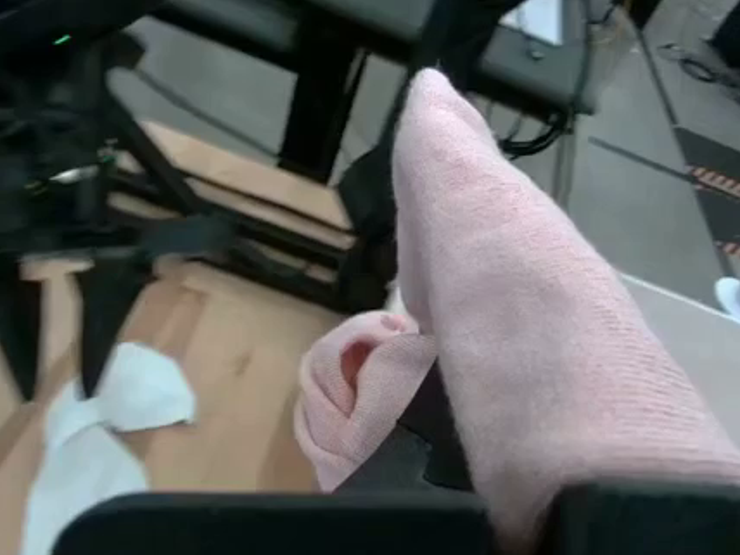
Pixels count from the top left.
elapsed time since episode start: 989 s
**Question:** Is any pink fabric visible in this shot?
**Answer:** Yes, there is pink knit fabric in view.

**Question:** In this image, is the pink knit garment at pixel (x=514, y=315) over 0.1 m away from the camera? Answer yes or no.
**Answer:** No

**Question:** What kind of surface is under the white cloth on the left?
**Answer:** It's a light wooden tabletop.

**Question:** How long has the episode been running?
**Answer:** 989 s

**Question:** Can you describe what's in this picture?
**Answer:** A close-up of pink knit fabric near black gripper parts, with a white cloth on a wooden table, a dark robot arm at left and a grey floor with cables behind.

